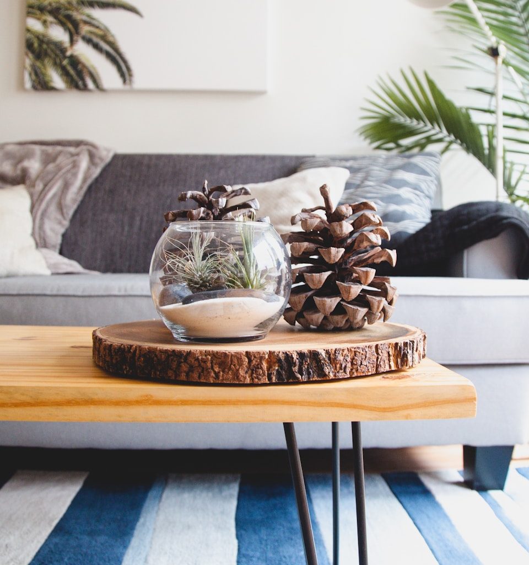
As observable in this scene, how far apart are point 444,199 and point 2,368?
2.09 m

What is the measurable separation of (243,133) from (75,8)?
852 mm

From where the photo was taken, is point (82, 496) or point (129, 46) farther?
point (129, 46)

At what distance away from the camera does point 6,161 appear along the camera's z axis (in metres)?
1.92

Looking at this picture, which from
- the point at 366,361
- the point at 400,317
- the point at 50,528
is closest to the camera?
the point at 366,361

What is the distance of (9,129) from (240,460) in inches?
70.8

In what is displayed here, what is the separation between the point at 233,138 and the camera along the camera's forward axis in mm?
2330

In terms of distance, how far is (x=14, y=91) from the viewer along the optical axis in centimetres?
234

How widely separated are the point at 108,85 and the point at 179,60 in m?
0.31

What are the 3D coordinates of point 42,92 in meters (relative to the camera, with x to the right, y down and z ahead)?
(-0.93, -0.80, 2.33)

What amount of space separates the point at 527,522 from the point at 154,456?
2.73 feet

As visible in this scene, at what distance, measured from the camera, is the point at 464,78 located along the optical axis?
2.30 m

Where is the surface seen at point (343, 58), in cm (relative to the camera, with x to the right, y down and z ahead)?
(33, -93, 231)

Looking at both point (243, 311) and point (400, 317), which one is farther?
point (400, 317)

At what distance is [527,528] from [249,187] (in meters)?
1.13

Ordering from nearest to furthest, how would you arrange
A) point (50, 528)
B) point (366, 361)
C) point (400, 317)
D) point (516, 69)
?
point (366, 361) → point (50, 528) → point (400, 317) → point (516, 69)

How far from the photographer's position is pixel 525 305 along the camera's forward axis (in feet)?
3.79

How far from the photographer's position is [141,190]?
6.12ft

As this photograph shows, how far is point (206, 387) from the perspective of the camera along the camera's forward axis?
497mm

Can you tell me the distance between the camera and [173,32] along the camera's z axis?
2256 millimetres

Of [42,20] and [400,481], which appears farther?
[42,20]

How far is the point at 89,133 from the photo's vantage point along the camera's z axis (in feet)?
7.66

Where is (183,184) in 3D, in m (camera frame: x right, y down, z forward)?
(-0.27, -0.33, 1.87)
